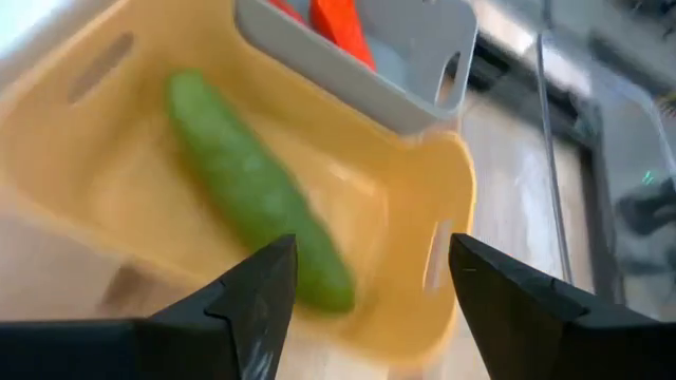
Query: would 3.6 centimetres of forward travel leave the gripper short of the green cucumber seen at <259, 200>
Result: Yes
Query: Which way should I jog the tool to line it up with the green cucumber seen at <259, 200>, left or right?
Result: Pretty sure it's left.
